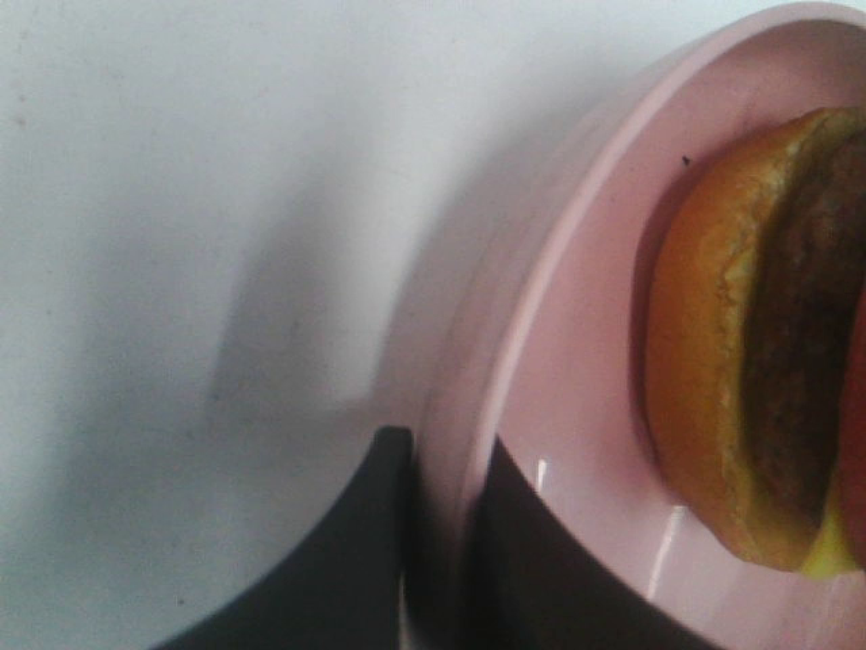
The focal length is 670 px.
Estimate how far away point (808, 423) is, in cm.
11.7
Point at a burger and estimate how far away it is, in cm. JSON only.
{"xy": [758, 340], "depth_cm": 12.0}
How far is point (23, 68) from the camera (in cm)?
10.5
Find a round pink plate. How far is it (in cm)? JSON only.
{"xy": [541, 340], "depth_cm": 12.5}
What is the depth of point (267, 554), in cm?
12.2
